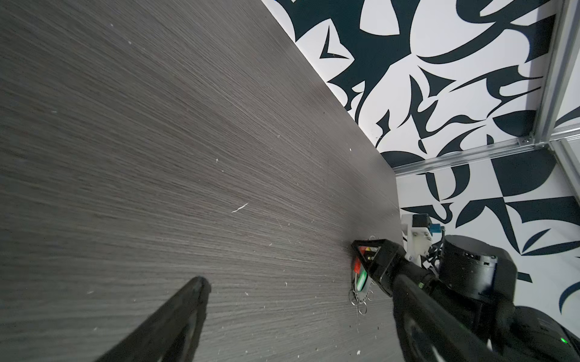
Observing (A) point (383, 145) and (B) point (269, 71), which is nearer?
(B) point (269, 71)

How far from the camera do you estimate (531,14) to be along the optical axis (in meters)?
0.368

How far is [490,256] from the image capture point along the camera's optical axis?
0.232 m

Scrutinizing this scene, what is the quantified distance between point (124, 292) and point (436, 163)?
0.923m

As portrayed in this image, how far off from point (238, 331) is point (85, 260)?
0.143 m

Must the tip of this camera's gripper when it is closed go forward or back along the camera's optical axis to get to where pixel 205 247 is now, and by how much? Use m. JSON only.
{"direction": "forward", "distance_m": 0.101}

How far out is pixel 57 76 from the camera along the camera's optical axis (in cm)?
14.2

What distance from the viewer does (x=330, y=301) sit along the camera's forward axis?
0.328 metres

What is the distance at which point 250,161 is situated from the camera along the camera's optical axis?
26.0 centimetres

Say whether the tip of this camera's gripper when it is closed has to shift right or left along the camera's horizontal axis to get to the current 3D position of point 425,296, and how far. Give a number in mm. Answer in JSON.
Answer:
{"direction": "right", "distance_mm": 50}

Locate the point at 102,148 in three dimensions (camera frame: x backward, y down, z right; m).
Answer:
(-0.152, -0.017, -0.147)

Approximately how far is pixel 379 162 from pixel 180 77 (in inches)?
24.83

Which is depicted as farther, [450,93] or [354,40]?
[450,93]

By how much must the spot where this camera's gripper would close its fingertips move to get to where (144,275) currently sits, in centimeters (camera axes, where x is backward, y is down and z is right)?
(-6.2, 2.3, -11.7)

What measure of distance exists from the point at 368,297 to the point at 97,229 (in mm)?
462

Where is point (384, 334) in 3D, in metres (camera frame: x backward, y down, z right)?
(-0.451, 0.336, 0.192)

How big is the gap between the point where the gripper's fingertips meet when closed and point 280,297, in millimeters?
186

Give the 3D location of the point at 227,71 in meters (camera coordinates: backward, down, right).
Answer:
(-0.263, -0.124, -0.091)

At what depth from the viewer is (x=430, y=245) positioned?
13.62 inches

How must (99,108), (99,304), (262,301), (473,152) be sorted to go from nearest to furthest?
1. (99,304)
2. (99,108)
3. (262,301)
4. (473,152)

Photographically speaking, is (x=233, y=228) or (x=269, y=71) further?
(x=269, y=71)

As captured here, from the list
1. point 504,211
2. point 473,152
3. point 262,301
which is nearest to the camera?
point 262,301

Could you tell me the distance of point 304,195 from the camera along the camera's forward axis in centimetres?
33.2

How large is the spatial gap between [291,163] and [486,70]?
0.515m

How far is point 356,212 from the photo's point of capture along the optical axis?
47.4 cm

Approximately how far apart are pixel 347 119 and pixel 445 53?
243mm

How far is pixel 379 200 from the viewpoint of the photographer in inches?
24.07
